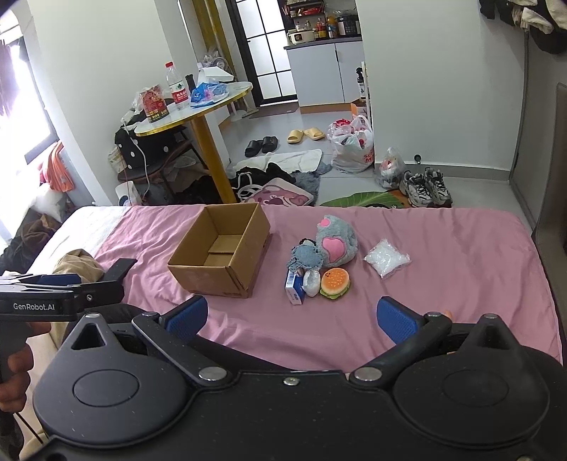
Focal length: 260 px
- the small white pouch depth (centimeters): 46.4
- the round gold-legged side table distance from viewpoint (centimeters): 80.6
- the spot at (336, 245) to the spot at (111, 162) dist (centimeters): 160.6
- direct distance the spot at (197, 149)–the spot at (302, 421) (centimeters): 186.3
